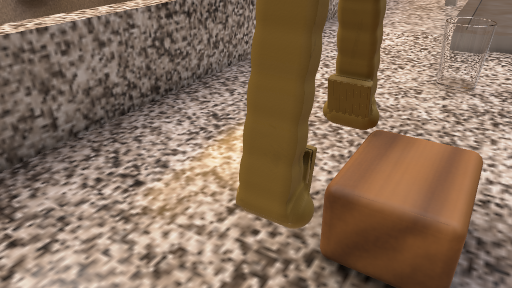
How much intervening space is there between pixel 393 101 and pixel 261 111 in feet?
1.211

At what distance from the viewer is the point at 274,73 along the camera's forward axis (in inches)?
6.66

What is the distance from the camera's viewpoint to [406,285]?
0.740 ft

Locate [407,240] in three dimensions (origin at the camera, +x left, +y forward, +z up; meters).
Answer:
(-0.084, 0.212, -0.054)

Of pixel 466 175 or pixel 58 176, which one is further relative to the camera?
pixel 58 176

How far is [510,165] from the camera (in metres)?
0.358

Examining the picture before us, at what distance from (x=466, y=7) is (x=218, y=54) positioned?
2.273ft

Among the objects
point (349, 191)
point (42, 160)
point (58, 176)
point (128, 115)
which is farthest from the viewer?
point (128, 115)

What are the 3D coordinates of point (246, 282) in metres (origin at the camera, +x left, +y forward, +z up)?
(0.006, 0.242, -0.088)

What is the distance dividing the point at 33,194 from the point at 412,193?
303 millimetres

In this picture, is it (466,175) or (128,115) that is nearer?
(466,175)

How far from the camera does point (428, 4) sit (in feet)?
3.842

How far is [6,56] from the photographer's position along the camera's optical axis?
1.122 feet

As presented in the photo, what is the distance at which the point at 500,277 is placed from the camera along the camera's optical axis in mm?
242

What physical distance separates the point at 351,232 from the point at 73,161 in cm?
28.1

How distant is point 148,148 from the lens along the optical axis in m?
0.398

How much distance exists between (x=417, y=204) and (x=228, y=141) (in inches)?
9.14

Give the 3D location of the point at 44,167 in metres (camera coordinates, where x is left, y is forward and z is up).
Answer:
(0.204, 0.368, -0.023)

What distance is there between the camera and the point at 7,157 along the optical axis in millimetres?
364

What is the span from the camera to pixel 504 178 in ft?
1.112

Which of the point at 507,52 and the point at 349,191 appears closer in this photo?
the point at 349,191

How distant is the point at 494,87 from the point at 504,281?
0.386 m

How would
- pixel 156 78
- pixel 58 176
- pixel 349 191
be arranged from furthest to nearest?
pixel 156 78, pixel 58 176, pixel 349 191
